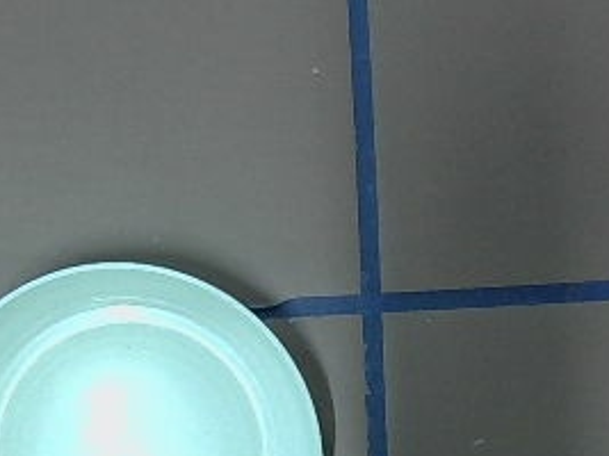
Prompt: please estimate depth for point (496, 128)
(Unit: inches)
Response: It's about 20.9 inches away.

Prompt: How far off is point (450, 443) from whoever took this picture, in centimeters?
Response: Estimated at 53.4 centimeters.

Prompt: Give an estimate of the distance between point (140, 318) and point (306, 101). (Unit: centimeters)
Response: About 13.4 centimeters apart.

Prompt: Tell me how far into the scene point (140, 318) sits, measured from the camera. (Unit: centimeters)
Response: The depth is 52.5 centimeters.

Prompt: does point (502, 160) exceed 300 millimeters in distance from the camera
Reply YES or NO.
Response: YES

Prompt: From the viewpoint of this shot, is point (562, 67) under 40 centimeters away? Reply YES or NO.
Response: NO

